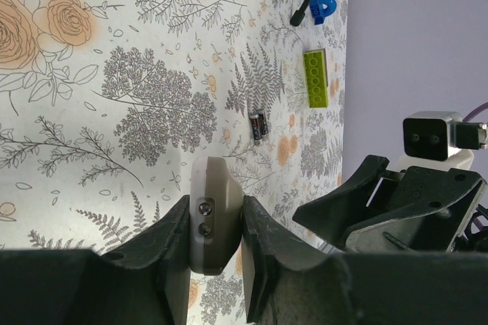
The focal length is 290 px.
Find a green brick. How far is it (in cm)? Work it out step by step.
Position in the image: (316, 79)
Opposite edges: (313, 50), (317, 108)
Apparent span = √((317 - 313)² + (108 - 50)²) = 58 px
True span ≈ 9.9 cm
Depth = focal length · true span / apparent span = 290 · 9.9 / 58 = 49.5 cm
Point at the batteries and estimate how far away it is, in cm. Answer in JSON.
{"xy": [257, 126], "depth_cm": 36.3}
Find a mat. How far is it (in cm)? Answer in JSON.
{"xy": [72, 101], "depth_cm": 18.0}
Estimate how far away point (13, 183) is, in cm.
15.8
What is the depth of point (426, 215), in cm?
21.7
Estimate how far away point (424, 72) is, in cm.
65.1
